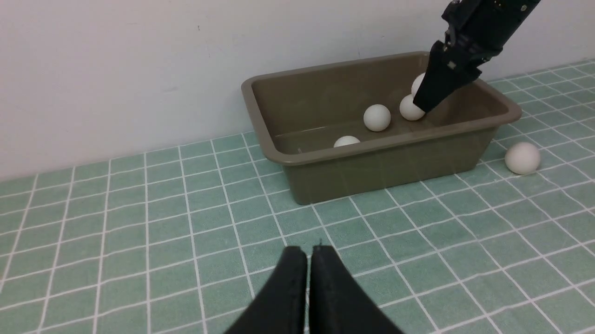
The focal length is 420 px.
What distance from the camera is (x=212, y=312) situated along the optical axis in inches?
15.22

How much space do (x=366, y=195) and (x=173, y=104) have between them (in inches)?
11.75

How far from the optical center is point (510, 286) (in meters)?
0.393

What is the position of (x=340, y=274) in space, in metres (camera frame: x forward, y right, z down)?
(0.096, 0.009, 0.023)

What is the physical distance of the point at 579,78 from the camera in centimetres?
76.1

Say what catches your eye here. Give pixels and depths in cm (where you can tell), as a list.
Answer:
- held ball [418, 83]
- loose ball [523, 158]: 51.2 cm

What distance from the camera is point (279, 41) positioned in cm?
58.9

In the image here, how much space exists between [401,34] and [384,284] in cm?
40.8

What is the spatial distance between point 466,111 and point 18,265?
559 millimetres

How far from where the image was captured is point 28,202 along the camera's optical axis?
1.748 ft

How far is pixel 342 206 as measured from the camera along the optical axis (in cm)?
49.7

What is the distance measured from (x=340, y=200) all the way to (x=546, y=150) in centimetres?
30.2

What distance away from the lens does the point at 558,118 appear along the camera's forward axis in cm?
64.9

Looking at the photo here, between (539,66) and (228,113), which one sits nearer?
(228,113)

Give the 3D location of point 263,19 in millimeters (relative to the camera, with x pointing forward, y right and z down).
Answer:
(565, -48, -206)

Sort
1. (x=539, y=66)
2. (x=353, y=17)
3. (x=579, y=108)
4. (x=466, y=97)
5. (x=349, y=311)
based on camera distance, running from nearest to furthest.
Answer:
(x=349, y=311), (x=466, y=97), (x=353, y=17), (x=579, y=108), (x=539, y=66)

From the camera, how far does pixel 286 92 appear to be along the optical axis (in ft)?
1.969

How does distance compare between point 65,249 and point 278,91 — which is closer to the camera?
point 65,249
